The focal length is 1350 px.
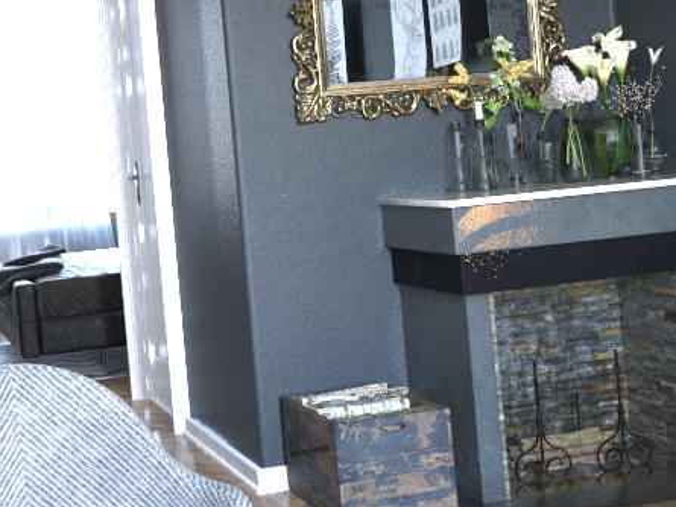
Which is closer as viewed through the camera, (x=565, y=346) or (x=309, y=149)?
(x=309, y=149)

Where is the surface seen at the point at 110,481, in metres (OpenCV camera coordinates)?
(-0.43, 0.43, 2.55)

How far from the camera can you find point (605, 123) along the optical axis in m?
4.77

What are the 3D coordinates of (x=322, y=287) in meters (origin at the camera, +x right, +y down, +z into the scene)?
(-0.06, 0.12, 4.77)

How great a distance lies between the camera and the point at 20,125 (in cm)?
994

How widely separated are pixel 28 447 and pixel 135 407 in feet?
13.1

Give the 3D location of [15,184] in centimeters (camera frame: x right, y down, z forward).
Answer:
(-241, -51, 991)

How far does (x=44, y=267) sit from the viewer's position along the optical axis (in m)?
7.58

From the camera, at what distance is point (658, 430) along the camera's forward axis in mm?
4967

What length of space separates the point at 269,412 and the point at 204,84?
122cm

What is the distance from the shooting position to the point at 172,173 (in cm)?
562

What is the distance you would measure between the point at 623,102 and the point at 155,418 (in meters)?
2.60

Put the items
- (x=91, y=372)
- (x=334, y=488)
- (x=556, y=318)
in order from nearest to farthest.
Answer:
(x=334, y=488) → (x=556, y=318) → (x=91, y=372)

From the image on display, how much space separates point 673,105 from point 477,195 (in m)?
0.85

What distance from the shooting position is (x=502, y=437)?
4420 mm

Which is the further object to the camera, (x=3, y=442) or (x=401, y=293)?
(x=401, y=293)

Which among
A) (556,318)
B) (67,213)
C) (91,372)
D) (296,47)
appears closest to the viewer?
(296,47)

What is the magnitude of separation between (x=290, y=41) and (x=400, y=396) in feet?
4.16

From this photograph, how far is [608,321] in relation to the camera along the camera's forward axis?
5100 millimetres

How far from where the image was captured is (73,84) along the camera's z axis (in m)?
10.0

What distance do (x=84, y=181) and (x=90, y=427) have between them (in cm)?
775

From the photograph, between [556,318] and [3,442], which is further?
[556,318]

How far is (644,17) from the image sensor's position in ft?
16.1
